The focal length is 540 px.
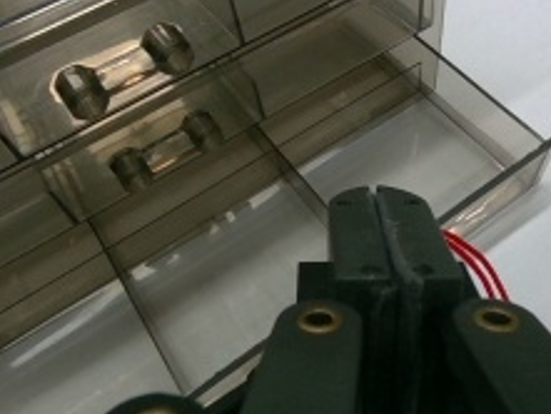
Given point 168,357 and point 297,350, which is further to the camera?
point 168,357

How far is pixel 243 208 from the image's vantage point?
0.721 ft

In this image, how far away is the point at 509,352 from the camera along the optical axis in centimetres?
6.2

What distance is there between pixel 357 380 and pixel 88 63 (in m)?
0.117

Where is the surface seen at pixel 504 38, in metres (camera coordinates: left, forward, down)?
(-0.111, 0.250, -0.082)

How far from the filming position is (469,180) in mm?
209

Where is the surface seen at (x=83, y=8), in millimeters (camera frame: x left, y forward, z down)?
(46, 136, -48)

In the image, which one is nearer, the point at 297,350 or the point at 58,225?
the point at 297,350

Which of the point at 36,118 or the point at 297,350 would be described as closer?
the point at 297,350

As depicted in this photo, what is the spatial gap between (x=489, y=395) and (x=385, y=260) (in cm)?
2.9

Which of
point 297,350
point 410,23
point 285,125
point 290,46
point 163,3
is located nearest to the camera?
point 297,350

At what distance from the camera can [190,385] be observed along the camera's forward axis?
0.185 m

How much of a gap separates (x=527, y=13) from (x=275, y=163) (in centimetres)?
15.2

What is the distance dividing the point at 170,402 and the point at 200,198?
0.162 meters

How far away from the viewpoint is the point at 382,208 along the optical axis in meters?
0.104

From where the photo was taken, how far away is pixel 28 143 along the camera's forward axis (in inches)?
6.05

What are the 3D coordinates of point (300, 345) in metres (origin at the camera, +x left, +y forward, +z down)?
(-0.003, 0.067, 0.017)

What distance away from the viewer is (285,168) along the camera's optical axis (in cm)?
22.0

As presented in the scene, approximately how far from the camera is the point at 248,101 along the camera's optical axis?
0.605 ft

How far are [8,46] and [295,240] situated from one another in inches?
4.53

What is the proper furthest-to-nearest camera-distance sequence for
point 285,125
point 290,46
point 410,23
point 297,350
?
1. point 285,125
2. point 410,23
3. point 290,46
4. point 297,350

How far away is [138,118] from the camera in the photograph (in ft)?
0.536

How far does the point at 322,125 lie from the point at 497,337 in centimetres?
17.3
